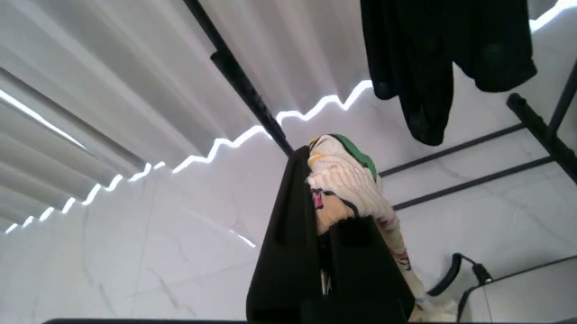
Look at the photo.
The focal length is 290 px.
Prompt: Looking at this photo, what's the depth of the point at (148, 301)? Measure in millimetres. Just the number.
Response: 1200

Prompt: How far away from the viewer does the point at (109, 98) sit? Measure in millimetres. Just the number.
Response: 1343

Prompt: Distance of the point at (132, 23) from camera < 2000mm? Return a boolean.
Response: true

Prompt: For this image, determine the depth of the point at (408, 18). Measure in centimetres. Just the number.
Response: 52.3

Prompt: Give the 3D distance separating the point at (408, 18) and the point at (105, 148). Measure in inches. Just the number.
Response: 60.9

